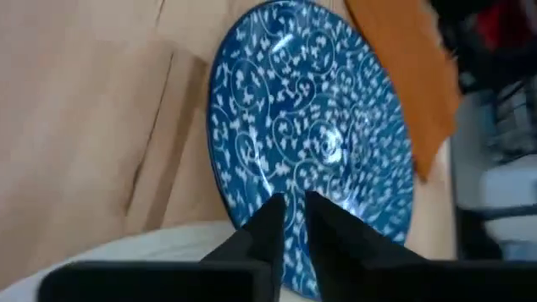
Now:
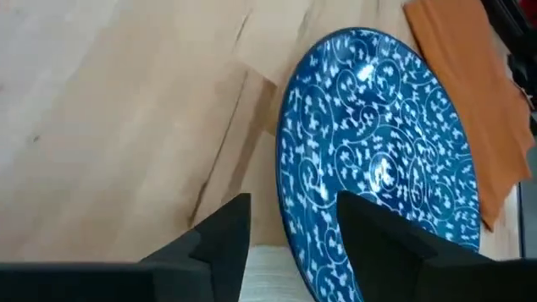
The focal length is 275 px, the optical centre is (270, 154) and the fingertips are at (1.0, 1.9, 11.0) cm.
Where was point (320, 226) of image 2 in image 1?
[263, 197]
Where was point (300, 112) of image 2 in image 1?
[231, 88]
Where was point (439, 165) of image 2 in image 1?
[375, 128]
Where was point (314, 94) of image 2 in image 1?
[245, 68]
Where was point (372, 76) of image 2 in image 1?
[305, 47]
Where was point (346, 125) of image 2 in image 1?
[282, 97]
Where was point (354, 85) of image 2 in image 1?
[287, 56]
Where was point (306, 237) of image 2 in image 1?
[247, 208]
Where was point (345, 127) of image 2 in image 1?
[281, 99]
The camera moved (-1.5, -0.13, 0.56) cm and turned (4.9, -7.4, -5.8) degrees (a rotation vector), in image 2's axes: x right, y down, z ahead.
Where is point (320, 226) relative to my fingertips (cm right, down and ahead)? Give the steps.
Match in image 1: (263, 197)
Lens distortion: small
Corrected for the turn = (263, 197) rotated by (-4.9, 7.4, 5.8) degrees = (293, 223)
Parallax in x = 293 − 320 = -27 px
Pixels from centre = 293 − 270 = 23 px
Depth = (focal length × move right − pixels from centre × move ahead) / parallax = (275 × (-1.5) − 23 × 0.56) / (-27) = (-412.5 − 12.88) / (-27) = -425.38 / (-27) = 15.8 cm
Right of the camera = (x − centre x) × depth / focal length = (320 − 270) × 15.8 / 275 = 2.9 cm
Down from the camera = (y − centre y) × depth / focal length = (226 − 154) × 15.8 / 275 = 4.1 cm
Offset = (right, down, depth) − fingertips = (2.9, 4.1, 15.8) − (1.0, 1.9, 11.0) = (1.9, 2.2, 4.8) cm
If I closed now, would that point be between the fingertips? no
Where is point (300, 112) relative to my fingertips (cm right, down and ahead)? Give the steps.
Match in image 1: (231, 88)
Lens distortion: small
Corrected for the turn = (231, 88) rotated by (-4.9, 7.4, 5.8) degrees = (273, 111)
Parallax in x = 273 − 300 = -27 px
Pixels from centre = 273 − 270 = 3 px
Depth = (focal length × move right − pixels from centre × move ahead) / parallax = (275 × (-1.5) − 3 × 0.56) / (-27) = (-412.5 − 1.68) / (-27) = -414.18 / (-27) = 15.3 cm
Right of the camera = (x − centre x) × depth / focal length = (300 − 270) × 15.3 / 275 = 1.7 cm
Down from the camera = (y − centre y) × depth / focal length = (112 − 154) × 15.3 / 275 = -2.3 cm
Offset = (right, down, depth) − fingertips = (1.7, -2.3, 15.3) − (1.0, 1.9, 11.0) = (0.7, -4.2, 4.3) cm
If I closed now, would that point be between the fingertips? no
